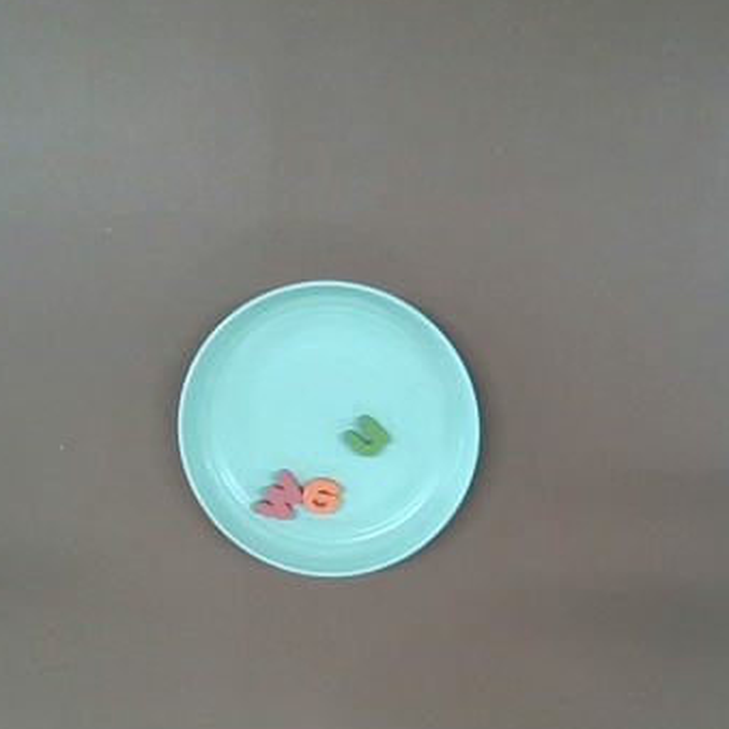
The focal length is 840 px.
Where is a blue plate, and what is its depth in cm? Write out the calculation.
Pixel: (308, 358)
Edges: (179, 429), (478, 429)
Size in pixels = 478 − 179 = 299 px
True size ≈ 19.7 cm
Distance = focal length × true size ÷ size in pixels = 840 × 19.7 ÷ 299 = 55.3 cm
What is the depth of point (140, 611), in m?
0.61
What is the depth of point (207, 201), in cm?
53.3
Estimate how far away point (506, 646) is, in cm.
60.7
